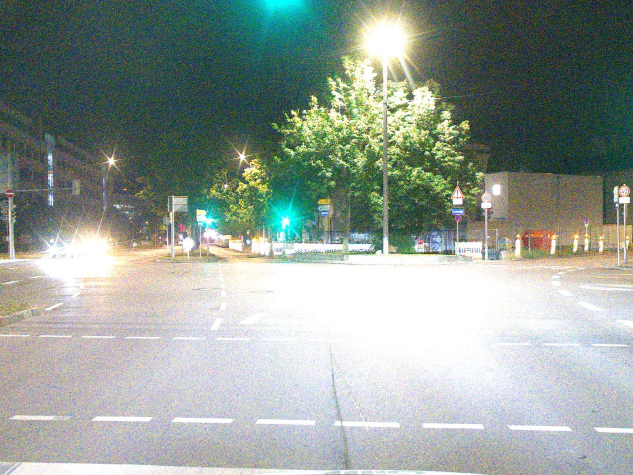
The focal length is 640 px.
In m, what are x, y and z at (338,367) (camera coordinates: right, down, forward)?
(0.27, 1.49, 7.66)

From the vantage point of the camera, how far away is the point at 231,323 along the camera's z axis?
1138 centimetres

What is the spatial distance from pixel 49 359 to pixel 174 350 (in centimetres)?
155

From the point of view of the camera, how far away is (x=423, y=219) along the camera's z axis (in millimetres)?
45799

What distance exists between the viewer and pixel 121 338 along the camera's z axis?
388 inches

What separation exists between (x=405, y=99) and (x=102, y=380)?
3826 cm

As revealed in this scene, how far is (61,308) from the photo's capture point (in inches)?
559

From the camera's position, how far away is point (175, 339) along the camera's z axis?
977 cm

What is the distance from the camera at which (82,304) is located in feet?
48.9

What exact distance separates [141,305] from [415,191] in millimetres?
31373

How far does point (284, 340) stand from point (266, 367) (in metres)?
1.83

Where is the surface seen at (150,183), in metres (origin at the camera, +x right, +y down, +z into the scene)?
(-15.20, -4.71, 59.01)

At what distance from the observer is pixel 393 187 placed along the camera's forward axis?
141 ft

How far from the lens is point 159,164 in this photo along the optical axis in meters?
57.5

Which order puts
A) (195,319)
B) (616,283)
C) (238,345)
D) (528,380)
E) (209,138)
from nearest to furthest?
(528,380), (238,345), (195,319), (616,283), (209,138)

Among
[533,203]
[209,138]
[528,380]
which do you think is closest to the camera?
[528,380]

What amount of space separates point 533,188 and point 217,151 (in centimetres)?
3771

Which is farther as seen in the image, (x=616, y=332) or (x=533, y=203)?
(x=533, y=203)

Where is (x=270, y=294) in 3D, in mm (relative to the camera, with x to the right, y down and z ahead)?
(-1231, 1446, 17214)

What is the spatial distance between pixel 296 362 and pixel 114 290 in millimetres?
12364

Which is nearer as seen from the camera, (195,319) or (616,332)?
(616,332)

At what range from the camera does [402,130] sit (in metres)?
40.1
